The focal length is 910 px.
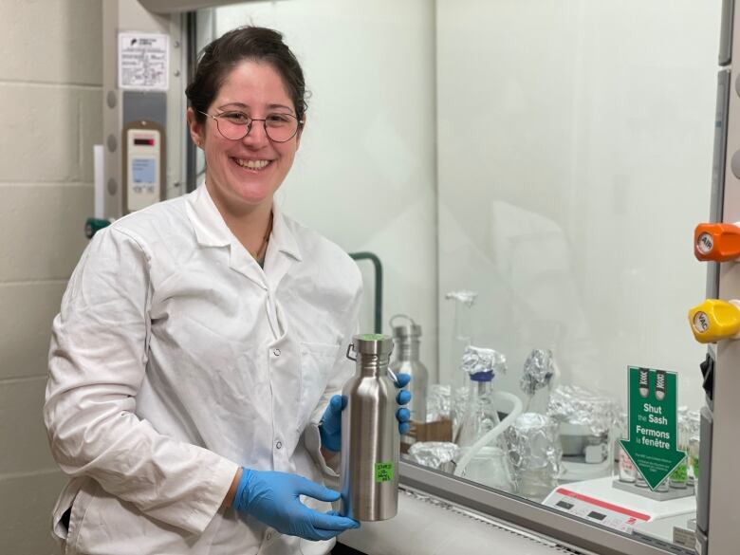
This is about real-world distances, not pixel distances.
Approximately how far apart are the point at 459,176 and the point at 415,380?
1.65 feet

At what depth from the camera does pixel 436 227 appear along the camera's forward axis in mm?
2225

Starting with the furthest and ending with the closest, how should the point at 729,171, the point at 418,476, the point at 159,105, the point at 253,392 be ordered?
the point at 159,105
the point at 418,476
the point at 253,392
the point at 729,171

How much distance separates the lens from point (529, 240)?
6.65 feet

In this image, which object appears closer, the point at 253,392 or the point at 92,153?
the point at 253,392

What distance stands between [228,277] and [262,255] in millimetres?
117

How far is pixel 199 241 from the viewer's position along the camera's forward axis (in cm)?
134

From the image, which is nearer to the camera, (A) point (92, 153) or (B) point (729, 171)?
(B) point (729, 171)

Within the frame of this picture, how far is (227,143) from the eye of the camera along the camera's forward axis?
1352 mm

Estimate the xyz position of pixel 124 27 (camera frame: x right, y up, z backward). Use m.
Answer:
(-0.53, 0.54, -1.97)

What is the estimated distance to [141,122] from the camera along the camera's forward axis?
78.7 inches

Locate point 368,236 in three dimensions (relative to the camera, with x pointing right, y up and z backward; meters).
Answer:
(0.00, 0.10, -2.21)

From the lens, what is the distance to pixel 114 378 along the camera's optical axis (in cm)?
124

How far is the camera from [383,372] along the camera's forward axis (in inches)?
49.9

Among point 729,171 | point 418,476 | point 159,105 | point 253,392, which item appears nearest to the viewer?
point 729,171

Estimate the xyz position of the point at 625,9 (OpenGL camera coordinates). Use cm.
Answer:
(49, 52, -176)

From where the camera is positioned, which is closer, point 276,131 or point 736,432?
point 736,432

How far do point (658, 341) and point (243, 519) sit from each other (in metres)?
0.88

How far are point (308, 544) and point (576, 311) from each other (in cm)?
80

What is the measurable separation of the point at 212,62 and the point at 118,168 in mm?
741

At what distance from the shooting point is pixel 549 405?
1.79m

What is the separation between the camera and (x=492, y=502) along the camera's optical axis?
4.93 ft

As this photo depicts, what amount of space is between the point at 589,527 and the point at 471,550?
7.1 inches
